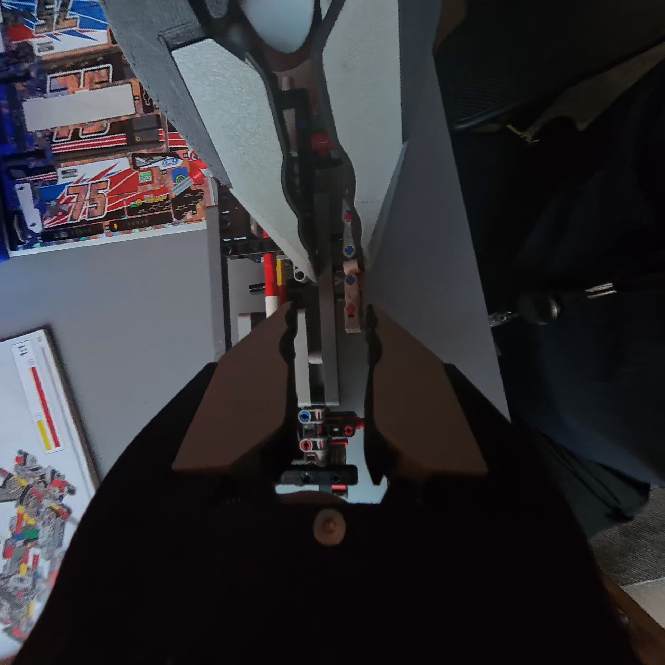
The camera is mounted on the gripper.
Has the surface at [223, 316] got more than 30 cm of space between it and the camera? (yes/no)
No.

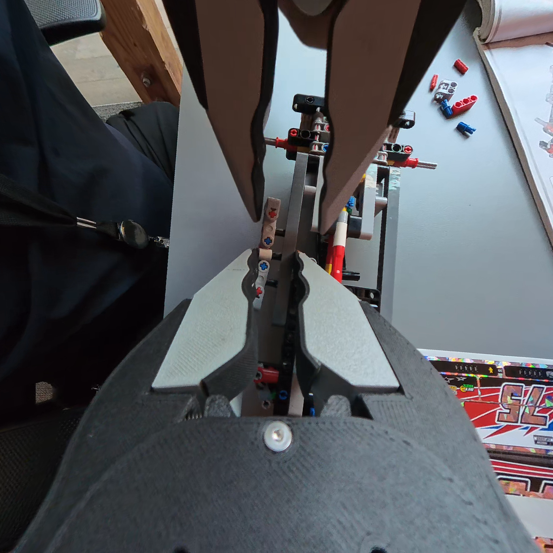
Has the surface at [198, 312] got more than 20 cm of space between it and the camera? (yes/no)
No.

